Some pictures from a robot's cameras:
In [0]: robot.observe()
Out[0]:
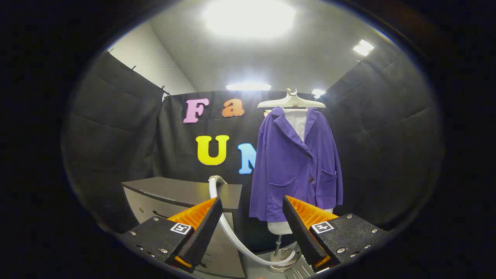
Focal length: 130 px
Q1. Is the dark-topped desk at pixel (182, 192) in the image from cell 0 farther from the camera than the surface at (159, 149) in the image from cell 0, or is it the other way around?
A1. The surface at (159, 149) in the image from cell 0

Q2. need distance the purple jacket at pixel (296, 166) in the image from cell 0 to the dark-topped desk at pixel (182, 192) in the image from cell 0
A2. 48.4 centimeters

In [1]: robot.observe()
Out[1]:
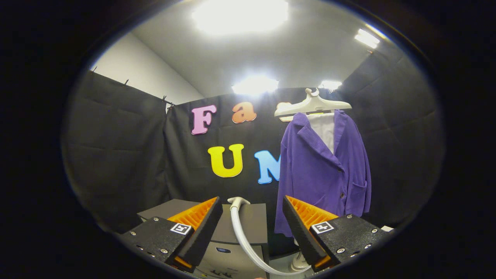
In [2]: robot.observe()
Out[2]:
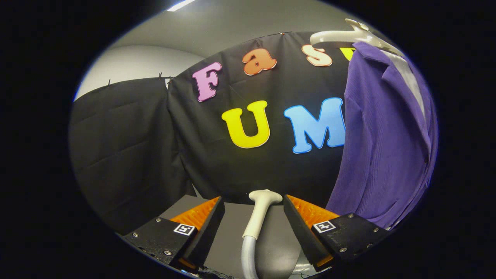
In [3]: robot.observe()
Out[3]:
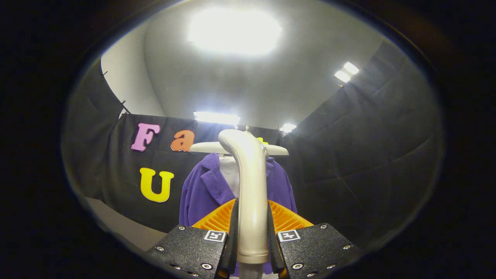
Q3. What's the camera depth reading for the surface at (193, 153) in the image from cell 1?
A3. 101.7 centimeters

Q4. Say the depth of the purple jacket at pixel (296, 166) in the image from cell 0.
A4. 50.8 centimeters

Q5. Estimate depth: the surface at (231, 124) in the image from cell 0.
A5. 115.3 centimeters

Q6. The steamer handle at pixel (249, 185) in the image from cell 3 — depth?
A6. 12.3 centimeters

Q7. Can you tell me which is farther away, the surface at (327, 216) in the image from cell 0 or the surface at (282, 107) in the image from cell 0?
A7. The surface at (282, 107) in the image from cell 0

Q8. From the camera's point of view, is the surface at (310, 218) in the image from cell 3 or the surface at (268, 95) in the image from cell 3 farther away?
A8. The surface at (268, 95) in the image from cell 3

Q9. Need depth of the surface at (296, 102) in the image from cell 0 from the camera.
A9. 61.7 centimeters

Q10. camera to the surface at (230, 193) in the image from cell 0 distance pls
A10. 46.6 centimeters

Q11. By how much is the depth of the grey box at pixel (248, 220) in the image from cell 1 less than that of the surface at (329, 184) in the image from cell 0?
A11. 9.5 centimeters

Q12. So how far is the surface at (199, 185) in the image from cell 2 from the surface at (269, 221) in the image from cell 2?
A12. 81.7 centimeters

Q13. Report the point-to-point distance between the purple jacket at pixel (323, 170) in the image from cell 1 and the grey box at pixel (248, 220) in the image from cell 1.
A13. 34.1 centimeters

